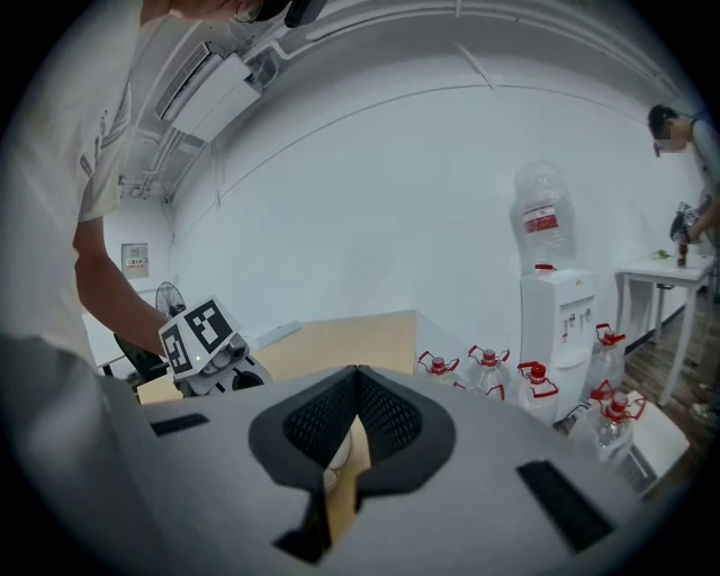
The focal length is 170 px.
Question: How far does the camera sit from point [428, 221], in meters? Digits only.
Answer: 0.861

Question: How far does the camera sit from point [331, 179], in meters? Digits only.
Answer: 1.012

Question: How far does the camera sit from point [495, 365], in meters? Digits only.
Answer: 0.651

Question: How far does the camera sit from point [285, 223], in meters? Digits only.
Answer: 1.151

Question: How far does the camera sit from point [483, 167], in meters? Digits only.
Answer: 0.724

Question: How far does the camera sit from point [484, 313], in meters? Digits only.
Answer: 0.804

